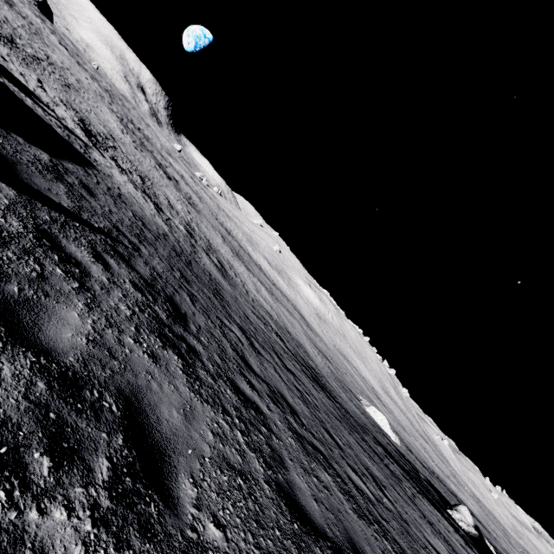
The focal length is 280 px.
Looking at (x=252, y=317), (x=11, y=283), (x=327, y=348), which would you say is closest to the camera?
(x=11, y=283)

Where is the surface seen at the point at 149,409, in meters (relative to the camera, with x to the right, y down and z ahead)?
(-1.37, 1.41, 2.97)

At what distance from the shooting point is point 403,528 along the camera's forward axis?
725 centimetres

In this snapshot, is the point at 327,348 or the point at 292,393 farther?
the point at 327,348

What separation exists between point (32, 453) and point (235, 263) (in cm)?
3257

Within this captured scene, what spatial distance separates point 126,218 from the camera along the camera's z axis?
34.2 ft

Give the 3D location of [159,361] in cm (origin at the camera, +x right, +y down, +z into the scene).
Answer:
(-167, 120, 394)

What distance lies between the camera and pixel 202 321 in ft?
24.6

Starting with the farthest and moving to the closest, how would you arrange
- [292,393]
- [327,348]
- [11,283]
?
1. [327,348]
2. [292,393]
3. [11,283]

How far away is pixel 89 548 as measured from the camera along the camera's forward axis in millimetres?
1612

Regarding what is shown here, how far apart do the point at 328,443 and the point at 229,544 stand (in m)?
6.29

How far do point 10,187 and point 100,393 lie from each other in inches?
167

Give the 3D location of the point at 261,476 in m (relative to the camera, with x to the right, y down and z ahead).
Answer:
(-0.20, 2.65, 3.68)

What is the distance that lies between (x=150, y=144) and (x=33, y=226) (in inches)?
2461

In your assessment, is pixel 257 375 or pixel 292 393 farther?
pixel 292 393

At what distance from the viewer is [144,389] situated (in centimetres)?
317

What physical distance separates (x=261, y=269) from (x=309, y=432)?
169 ft

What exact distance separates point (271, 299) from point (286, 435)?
31539mm

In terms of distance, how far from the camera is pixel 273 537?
2.92 m

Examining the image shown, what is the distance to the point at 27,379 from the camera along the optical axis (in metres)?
2.13

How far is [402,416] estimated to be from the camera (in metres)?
70.2

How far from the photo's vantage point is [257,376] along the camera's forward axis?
7539mm

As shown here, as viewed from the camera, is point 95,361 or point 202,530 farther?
point 95,361
